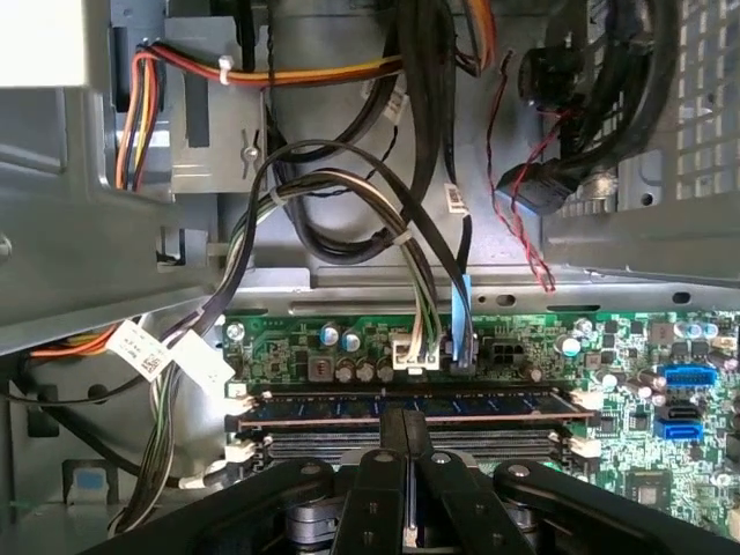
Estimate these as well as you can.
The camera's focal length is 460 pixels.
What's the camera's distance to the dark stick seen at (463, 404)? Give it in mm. It's about 187 mm away.
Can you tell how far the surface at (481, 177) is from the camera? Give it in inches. Somewhere near 8.4 in.
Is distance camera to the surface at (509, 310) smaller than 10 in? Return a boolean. true
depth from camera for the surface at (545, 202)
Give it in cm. It's 17.3 cm away.
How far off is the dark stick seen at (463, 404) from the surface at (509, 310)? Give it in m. It comes to 0.052 m.
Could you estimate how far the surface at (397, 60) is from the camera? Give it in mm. Roughly 156 mm from the viewpoint.
